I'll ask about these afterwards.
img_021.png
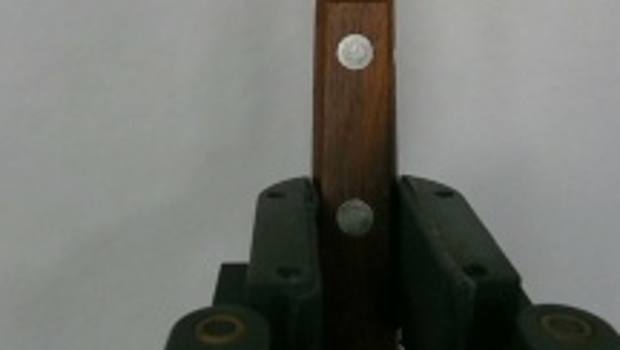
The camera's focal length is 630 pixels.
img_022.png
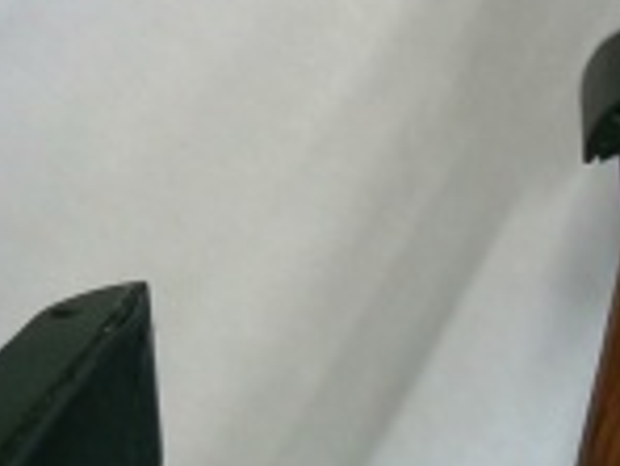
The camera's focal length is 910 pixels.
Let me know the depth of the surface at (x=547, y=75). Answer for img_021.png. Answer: Roughly 5.3 in
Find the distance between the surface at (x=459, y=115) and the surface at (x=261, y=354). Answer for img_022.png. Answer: Roughly 2.8 in
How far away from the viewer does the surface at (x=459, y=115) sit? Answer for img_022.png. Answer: Roughly 8.3 in
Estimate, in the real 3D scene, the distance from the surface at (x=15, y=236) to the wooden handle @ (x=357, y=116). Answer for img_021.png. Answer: Roughly 3.3 in
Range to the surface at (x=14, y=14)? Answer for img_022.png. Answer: Roughly 8.5 in
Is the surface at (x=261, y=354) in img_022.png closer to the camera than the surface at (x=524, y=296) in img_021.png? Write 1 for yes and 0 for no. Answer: 0
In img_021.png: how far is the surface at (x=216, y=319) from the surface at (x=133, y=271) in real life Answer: Roughly 2.6 in
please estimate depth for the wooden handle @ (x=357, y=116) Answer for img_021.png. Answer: Roughly 3.4 in
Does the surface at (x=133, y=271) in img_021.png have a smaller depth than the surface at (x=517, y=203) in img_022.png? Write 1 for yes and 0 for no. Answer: 1
